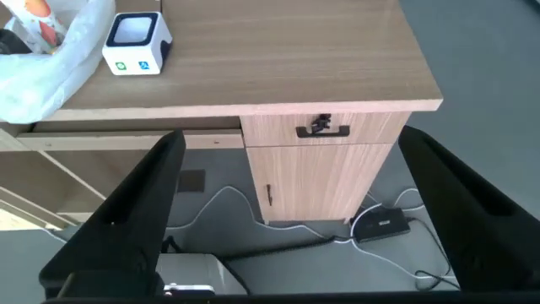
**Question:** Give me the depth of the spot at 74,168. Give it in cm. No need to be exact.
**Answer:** 76 cm

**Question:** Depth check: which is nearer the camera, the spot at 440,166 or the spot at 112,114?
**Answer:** The spot at 440,166

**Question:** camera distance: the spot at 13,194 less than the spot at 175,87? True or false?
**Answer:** False

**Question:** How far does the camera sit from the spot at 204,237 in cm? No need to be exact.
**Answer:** 103 cm

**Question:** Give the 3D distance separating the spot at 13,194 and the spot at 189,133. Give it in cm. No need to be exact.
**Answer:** 72 cm

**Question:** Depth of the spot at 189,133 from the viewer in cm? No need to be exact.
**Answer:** 58 cm

